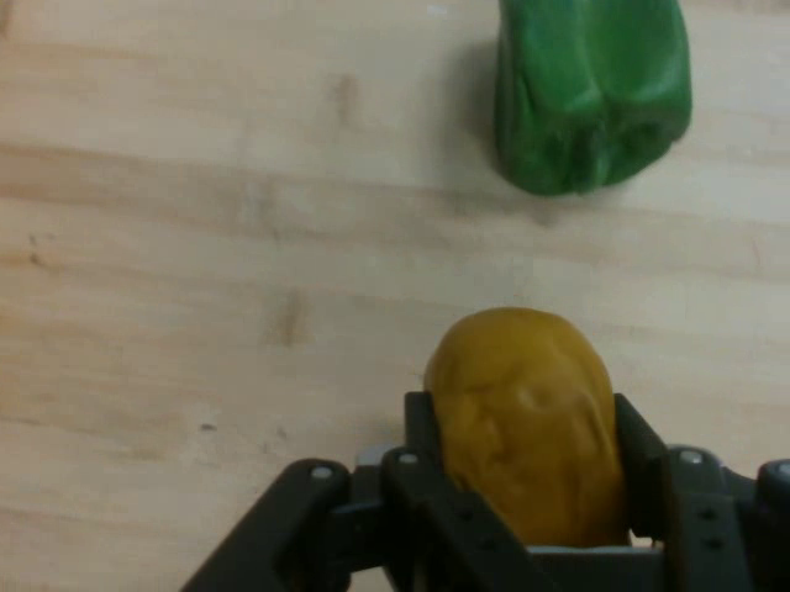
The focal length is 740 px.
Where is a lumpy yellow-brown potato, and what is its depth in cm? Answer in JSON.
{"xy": [525, 413], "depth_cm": 15.3}
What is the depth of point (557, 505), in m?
0.15
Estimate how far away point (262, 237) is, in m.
0.30
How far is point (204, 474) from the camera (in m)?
0.28
